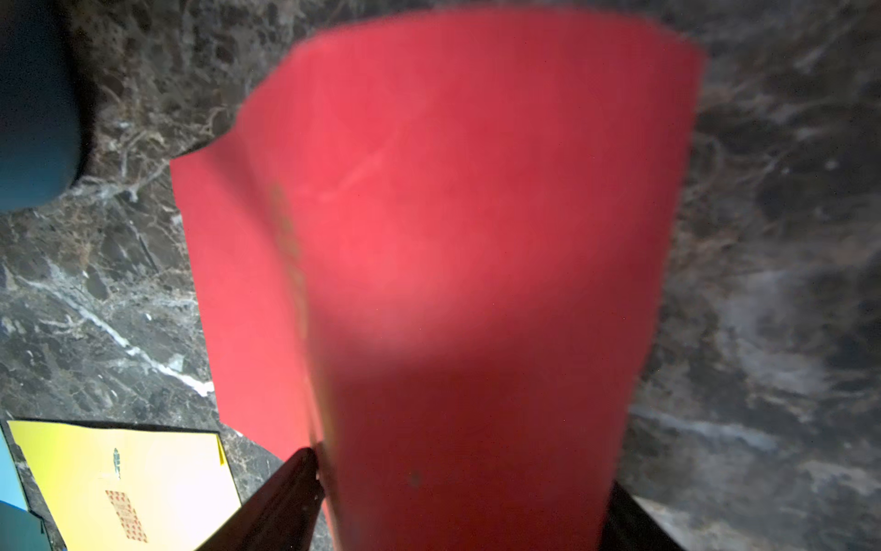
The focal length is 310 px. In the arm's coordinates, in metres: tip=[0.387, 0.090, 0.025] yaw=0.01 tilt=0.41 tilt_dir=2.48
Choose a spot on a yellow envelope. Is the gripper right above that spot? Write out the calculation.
Yellow envelope: at (136, 490)
Spot straight below the gripper: (450, 430)
Offset right in the picture ≈ -0.202 m
Offset up in the picture ≈ -0.089 m
Picture right, in the arm's axes = (cos(yaw), sin(yaw)) = (cos(0.01), sin(0.01)) = (1.000, 0.010)
Picture up, in the arm's axes = (-sin(yaw), cos(yaw)) = (-0.010, 1.000)
Move = offset right × picture right + offset up × picture up = -0.202 × (1.000, 0.010) + (-0.089) × (-0.010, 1.000) = (-0.201, -0.091) m
New position = tip + move = (0.387, 0.090) + (-0.201, -0.091) = (0.186, -0.001) m
Distance to move = √((-0.201)² + (-0.091)²) = 0.221 m
Lined up (within 0.02 m)? 0.221 ≥ 0.02, so no
